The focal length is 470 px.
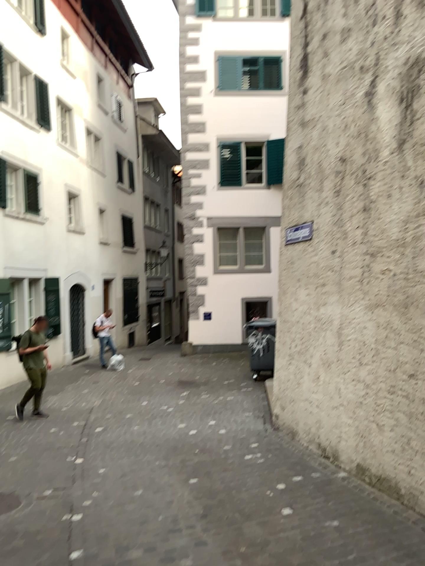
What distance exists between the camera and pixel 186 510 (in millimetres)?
4082

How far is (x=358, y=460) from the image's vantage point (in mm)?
4363

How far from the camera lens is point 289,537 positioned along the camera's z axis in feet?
11.3

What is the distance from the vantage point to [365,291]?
4.32 metres

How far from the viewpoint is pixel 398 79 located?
12.8 ft

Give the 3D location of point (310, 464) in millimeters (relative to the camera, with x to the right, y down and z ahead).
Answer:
(999, 1896, 4887)

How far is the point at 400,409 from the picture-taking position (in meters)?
3.75

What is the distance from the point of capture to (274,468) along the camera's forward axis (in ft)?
16.0

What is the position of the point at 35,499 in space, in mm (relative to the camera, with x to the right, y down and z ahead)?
(-1712, 2103, 4543)

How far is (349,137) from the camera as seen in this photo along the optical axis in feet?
15.5

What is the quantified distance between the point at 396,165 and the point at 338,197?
111 centimetres

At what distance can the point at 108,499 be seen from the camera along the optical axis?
445 centimetres

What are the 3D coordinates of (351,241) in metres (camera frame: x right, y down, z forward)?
(1.36, -0.40, 4.62)

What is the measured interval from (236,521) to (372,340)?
190 cm
